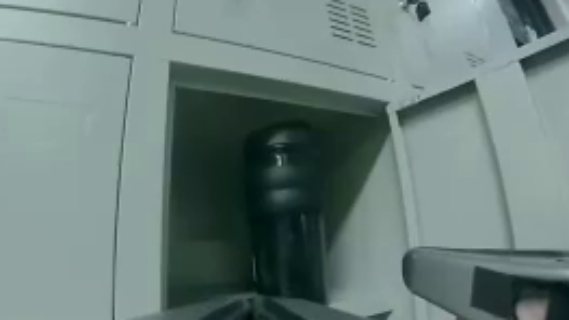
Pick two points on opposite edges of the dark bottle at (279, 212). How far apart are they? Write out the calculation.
True size ~ 7.5 cm
Endpoints: (248, 213), (321, 211)
Apparent size = sqrt((321 - 248)**2 + (213 - 211)**2) = 73 px
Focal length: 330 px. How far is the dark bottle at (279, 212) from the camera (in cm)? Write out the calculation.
Distance from the camera = focal length * true size / apparent size = 330 * 7.5 / 73 = 33.9 cm
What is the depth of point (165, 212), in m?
0.229
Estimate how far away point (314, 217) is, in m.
0.324
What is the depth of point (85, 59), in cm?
23.4
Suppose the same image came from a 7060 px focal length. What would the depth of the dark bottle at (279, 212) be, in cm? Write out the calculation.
Distance from the camera = focal length * true size / apparent size = 7060 * 7.5 / 73 = 725.3 cm
